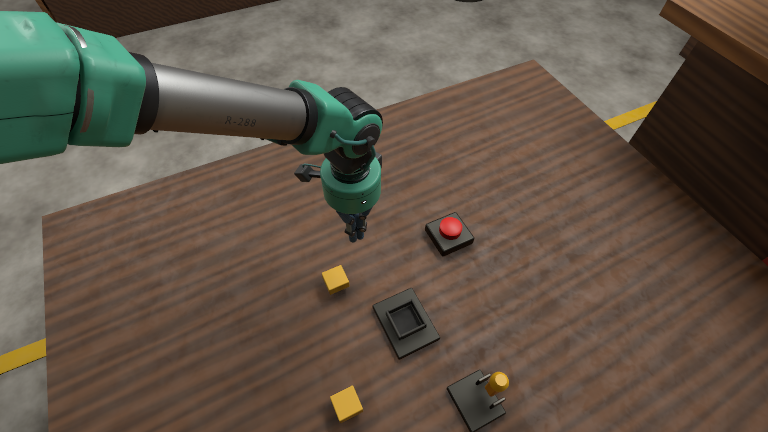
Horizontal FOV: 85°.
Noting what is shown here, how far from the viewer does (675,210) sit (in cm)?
109.5

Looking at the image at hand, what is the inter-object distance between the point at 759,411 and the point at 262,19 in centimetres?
337.3

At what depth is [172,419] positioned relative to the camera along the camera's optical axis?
0.798 metres

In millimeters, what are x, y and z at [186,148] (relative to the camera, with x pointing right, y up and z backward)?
(-1114, 381, -2358)

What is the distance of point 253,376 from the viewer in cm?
84.4

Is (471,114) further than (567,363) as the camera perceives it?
Yes

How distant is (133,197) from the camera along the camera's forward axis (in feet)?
3.602

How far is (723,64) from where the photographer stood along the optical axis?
123.1cm

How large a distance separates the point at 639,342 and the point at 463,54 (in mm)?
2437

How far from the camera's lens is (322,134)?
0.521 metres

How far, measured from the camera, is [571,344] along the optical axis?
88.9 cm

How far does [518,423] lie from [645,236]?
0.582m

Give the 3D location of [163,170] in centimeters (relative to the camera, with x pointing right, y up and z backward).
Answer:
(-119.4, 24.6, -226.3)

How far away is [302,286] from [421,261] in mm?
284

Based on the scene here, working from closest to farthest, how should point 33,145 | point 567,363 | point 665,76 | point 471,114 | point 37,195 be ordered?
1. point 33,145
2. point 567,363
3. point 471,114
4. point 37,195
5. point 665,76

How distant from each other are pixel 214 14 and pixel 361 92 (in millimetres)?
1425

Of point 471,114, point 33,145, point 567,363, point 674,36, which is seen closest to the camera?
point 33,145

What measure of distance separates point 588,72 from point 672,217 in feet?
6.773

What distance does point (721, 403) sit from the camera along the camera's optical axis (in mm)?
826

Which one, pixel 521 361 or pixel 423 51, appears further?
pixel 423 51

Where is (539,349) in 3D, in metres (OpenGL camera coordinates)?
(0.328, -0.282, -0.882)

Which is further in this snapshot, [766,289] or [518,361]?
[766,289]

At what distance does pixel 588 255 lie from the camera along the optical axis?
1.014 metres
